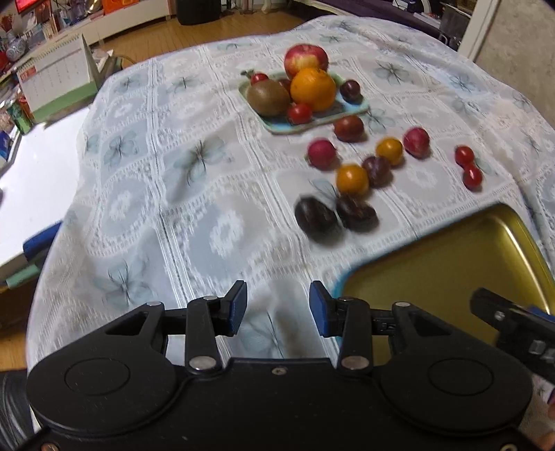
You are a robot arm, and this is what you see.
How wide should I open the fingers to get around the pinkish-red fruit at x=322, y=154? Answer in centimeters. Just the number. 3.6
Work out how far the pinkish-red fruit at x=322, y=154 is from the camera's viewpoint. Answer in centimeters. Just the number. 29.4
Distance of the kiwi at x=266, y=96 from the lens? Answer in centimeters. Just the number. 32.4
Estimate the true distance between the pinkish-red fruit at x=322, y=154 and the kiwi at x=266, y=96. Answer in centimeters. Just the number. 12.0
